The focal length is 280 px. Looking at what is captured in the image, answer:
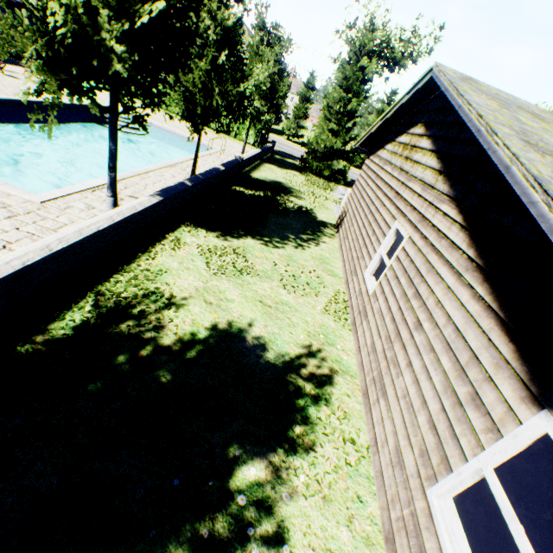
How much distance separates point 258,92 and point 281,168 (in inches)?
205

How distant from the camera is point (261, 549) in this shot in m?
2.92

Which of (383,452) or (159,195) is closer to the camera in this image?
(383,452)

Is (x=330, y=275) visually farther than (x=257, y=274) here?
Yes

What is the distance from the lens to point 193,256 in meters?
7.10

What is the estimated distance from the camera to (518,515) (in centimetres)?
425

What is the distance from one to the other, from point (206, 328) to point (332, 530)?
343 cm

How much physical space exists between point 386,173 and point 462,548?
8580 millimetres

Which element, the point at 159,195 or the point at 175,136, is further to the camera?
the point at 175,136

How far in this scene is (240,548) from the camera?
288cm

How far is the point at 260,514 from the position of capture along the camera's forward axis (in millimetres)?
3166

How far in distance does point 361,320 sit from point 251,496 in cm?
417

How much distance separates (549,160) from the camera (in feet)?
9.86

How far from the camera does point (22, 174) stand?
465 inches

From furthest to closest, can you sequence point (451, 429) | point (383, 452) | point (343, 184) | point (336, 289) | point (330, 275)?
1. point (343, 184)
2. point (330, 275)
3. point (336, 289)
4. point (383, 452)
5. point (451, 429)

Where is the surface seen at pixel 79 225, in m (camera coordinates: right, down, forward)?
(-3.60, -0.93, 5.07)

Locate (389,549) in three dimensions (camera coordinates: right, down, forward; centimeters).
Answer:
(132, 319, 323)

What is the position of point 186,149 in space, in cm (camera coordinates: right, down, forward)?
(-645, -904, 1975)

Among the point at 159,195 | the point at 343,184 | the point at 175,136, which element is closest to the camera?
the point at 159,195

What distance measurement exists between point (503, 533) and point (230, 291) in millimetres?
5956

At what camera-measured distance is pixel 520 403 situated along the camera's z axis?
8.00 ft

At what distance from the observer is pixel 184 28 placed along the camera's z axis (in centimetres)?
527

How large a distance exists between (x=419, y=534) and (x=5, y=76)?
25332 millimetres
